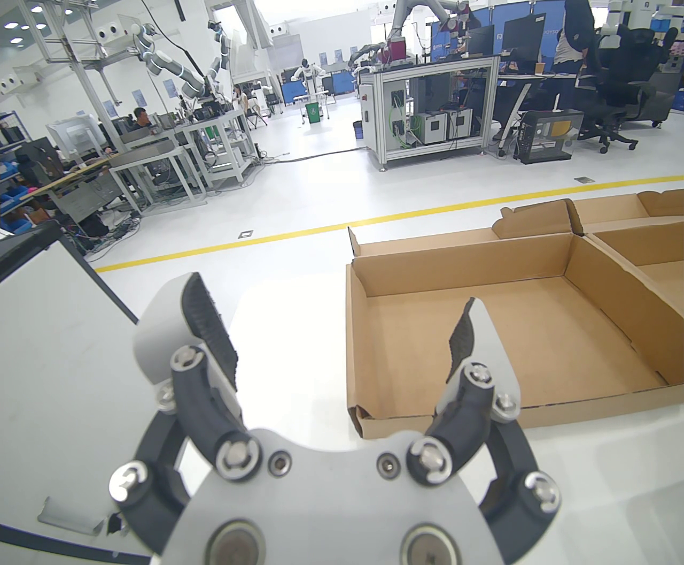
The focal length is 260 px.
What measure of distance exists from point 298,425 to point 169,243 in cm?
286.6

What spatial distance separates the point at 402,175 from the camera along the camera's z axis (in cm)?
273.8

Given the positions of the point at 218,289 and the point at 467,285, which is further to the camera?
the point at 218,289

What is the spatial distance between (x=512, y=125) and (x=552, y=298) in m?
3.341

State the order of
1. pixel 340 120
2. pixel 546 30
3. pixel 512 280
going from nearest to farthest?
1. pixel 512 280
2. pixel 546 30
3. pixel 340 120

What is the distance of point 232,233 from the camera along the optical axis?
2.479 metres

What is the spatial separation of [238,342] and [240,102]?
16.801 ft

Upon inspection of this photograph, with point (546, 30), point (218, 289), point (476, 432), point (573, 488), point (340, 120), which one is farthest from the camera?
point (340, 120)

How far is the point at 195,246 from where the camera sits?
239.4 cm

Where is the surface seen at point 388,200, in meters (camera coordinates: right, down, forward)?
(0.513, -0.789, 2.365)

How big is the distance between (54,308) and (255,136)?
575.6 cm

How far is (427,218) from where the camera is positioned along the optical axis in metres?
2.015

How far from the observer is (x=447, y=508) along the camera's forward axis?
0.166 feet

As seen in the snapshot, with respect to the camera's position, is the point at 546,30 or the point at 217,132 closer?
the point at 546,30

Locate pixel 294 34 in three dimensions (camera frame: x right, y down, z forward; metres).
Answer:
(-0.811, -5.136, 4.926)

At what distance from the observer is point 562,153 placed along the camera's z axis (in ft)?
7.982

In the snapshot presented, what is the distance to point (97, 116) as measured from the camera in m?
3.368

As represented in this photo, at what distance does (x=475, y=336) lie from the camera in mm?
94

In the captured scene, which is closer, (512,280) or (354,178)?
(512,280)

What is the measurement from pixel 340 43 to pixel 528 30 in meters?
3.912

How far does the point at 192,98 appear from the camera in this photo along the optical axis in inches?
119.44

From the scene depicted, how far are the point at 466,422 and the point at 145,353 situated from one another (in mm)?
98

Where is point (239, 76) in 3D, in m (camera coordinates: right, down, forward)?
(-1.520, -3.374, 3.950)
